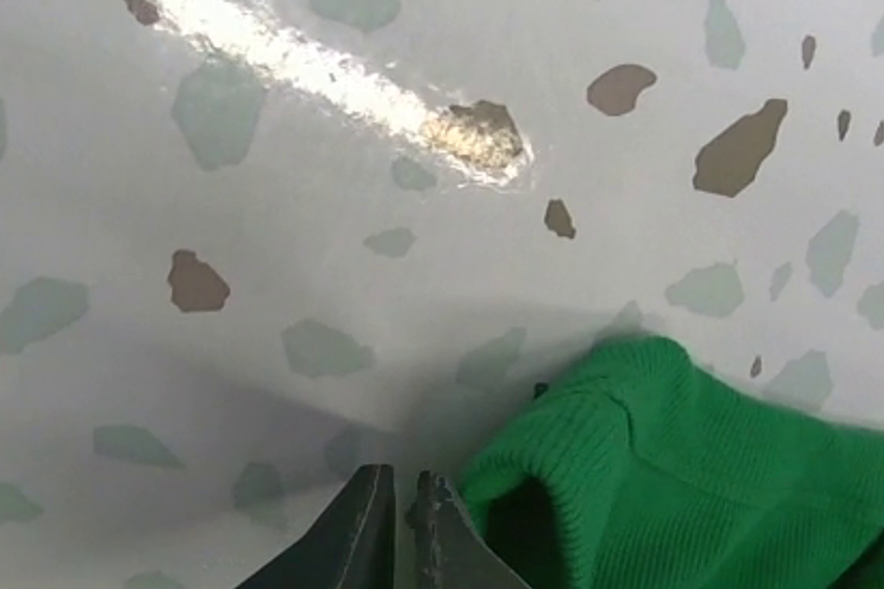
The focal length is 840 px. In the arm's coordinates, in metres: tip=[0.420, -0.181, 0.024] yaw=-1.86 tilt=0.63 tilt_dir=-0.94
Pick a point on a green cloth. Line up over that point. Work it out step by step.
Green cloth: pixel (725, 523)
Where the gripper would land: (384, 460)
Offset right in the image ≈ 0.077 m
Offset up in the image ≈ -0.027 m
Image right, in the arm's axes = (cos(yaw), sin(yaw)) = (cos(-1.86), sin(-1.86)) = (-0.285, -0.958)
Image up, in the arm's axes = (-sin(yaw), cos(yaw)) = (0.958, -0.285)
Move = offset right · image right + offset up · image up = 0.077 · (-0.285, -0.958) + (-0.027) · (0.958, -0.285) = (-0.048, -0.066) m
New position = tip + move = (0.420, -0.181) + (-0.048, -0.066) = (0.372, -0.247) m
Distance to move = √((-0.048)² + (-0.066)²) = 0.082 m
Lined up before moving (within 0.02 m)? 0.082 ≥ 0.02, so no
